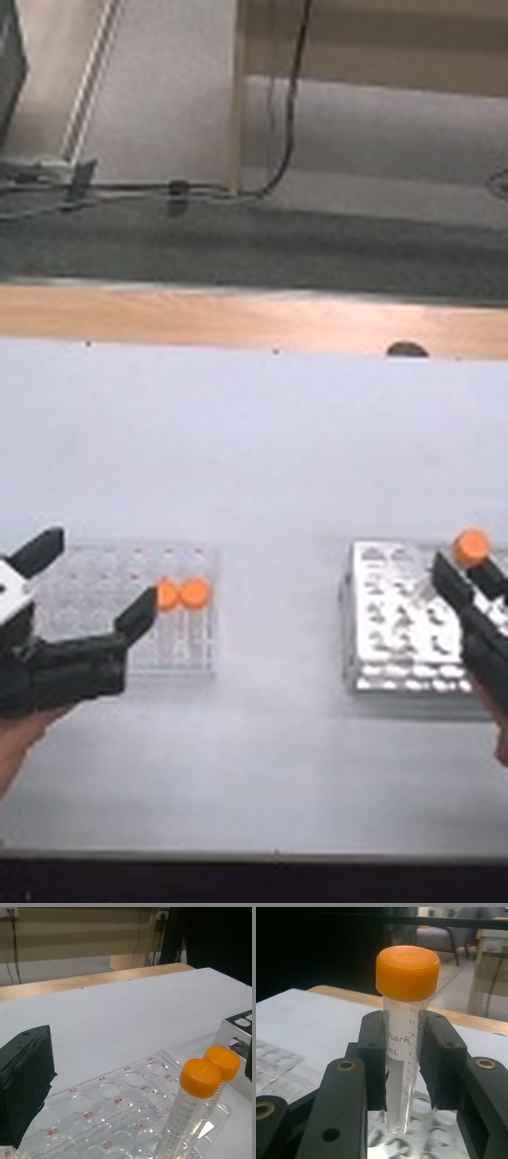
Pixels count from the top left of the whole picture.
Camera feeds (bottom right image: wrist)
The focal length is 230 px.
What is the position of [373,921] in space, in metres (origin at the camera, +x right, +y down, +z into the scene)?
(-0.052, -0.661, 1.347)

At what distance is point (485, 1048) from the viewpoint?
395mm

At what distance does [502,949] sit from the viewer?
1.355 metres

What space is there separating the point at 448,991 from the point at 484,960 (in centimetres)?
106.7

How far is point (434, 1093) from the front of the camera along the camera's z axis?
0.270 feet

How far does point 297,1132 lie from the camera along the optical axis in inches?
2.39

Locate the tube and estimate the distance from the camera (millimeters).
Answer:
(401, 1080), 96 millimeters

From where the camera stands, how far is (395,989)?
2.55 inches

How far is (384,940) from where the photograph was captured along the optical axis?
4.988 feet

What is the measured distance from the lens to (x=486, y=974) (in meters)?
1.466

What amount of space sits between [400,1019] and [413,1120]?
137 millimetres

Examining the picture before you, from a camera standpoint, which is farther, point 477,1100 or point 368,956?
point 368,956

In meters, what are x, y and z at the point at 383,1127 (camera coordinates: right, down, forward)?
(0.001, 0.076, 0.181)

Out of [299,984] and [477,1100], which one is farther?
[299,984]

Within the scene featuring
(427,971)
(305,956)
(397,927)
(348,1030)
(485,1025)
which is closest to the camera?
(427,971)

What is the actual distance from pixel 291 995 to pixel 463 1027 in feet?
1.462

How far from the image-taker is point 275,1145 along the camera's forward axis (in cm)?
4.9

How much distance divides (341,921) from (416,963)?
145.8 centimetres
